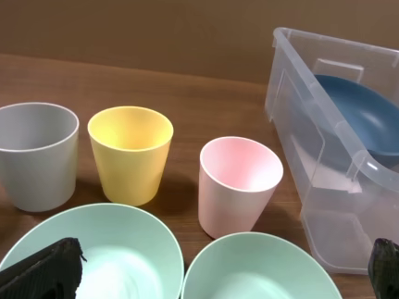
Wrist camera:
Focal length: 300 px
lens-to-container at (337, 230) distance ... 27.3 cm.
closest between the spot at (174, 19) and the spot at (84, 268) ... The spot at (84, 268).
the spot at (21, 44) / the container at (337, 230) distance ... 58.4 cm.
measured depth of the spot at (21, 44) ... 55.4 cm.
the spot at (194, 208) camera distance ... 32.5 cm.
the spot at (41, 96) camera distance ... 46.3 cm.
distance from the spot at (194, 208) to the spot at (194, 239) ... 4.0 cm.
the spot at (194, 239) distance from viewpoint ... 29.3 cm.
